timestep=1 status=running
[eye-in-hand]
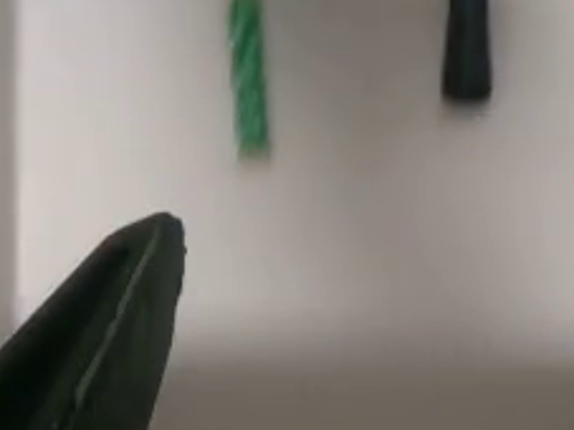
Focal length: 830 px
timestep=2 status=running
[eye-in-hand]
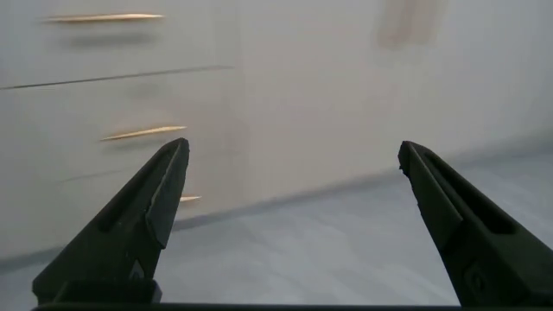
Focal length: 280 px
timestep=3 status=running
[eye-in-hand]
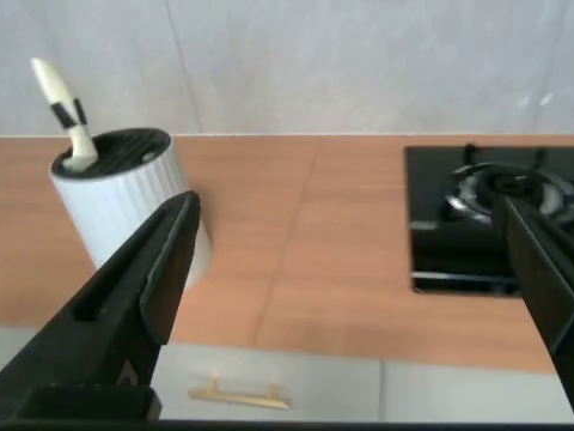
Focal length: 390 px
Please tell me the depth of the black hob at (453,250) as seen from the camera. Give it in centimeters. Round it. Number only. 55
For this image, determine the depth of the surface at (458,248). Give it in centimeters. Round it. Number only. 55
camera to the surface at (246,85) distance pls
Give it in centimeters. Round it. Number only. 90
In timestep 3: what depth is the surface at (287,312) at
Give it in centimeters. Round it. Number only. 51
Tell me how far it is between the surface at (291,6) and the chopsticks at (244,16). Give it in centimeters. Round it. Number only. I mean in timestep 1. 2
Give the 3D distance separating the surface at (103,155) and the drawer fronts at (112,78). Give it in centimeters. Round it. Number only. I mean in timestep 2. 19
